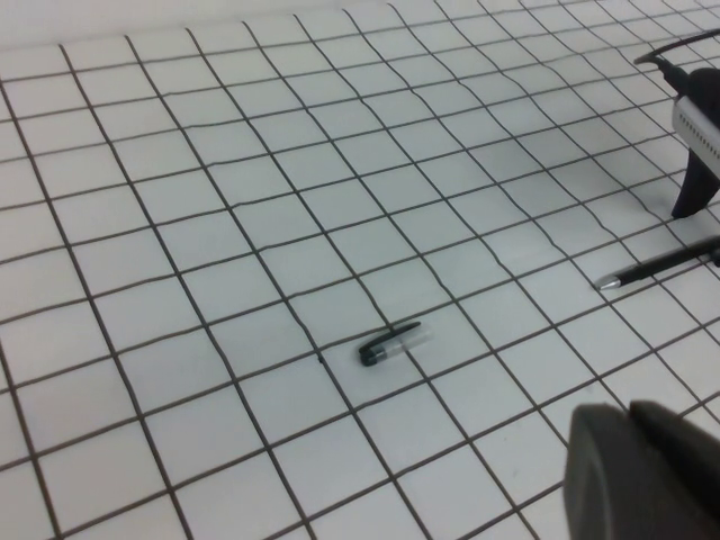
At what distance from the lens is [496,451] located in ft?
1.236

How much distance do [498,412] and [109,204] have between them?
0.918 ft

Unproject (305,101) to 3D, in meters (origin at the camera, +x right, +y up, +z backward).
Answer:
(-0.041, 0.147, -0.564)

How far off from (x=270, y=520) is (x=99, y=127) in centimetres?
31.6

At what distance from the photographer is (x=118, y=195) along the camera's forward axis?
455 mm

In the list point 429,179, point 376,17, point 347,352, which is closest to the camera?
point 347,352

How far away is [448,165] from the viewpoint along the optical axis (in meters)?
0.543

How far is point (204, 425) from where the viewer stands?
356 millimetres

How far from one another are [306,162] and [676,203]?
0.295 meters

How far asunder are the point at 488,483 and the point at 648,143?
0.402 metres

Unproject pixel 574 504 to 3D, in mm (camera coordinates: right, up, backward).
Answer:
(35, -36, -109)

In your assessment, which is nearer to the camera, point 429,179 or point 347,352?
point 347,352

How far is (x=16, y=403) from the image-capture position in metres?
0.344

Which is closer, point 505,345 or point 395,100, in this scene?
point 505,345

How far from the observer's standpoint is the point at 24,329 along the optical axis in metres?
0.374

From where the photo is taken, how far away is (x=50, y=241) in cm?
41.7

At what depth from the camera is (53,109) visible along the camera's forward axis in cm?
49.5

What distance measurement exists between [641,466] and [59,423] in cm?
31.8

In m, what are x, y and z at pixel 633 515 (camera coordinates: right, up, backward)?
(0.031, -0.026, -0.076)

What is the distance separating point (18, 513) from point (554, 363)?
0.306 m

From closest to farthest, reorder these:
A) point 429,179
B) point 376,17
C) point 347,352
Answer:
point 347,352
point 429,179
point 376,17

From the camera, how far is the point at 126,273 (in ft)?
1.356
